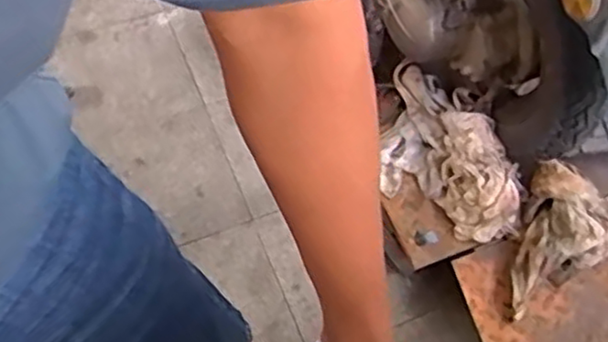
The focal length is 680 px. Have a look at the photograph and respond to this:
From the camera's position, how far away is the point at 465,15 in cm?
101.9

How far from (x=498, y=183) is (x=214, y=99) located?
62.4 cm

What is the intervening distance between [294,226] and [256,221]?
863 mm

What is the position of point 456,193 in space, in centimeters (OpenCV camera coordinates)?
(25.8, 3.9, 113.7)

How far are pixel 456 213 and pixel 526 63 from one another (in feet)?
0.89

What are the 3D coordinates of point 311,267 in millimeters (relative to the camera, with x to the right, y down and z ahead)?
(5, 63, 444)

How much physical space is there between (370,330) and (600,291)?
85.0 centimetres

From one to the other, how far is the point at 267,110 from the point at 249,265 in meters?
0.94

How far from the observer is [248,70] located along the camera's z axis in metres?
0.34

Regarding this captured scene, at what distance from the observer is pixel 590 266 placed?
110.6 centimetres

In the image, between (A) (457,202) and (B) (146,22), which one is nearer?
(A) (457,202)

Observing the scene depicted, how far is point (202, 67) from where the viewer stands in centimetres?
145.9

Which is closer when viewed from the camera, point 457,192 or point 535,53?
point 535,53

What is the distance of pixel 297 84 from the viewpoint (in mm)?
338

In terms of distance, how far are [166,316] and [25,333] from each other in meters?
0.13

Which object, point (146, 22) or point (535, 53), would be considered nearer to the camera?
point (535, 53)

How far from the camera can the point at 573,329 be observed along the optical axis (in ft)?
3.65

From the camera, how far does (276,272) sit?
48.77 inches

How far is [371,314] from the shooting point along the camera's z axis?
1.377ft

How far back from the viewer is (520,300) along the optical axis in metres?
1.09

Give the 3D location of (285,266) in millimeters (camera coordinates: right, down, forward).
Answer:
(-34, 173, 1234)

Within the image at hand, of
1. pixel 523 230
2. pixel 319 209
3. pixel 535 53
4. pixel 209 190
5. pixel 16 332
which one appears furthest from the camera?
pixel 209 190

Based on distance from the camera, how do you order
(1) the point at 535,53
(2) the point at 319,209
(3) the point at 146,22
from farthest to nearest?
(3) the point at 146,22, (1) the point at 535,53, (2) the point at 319,209
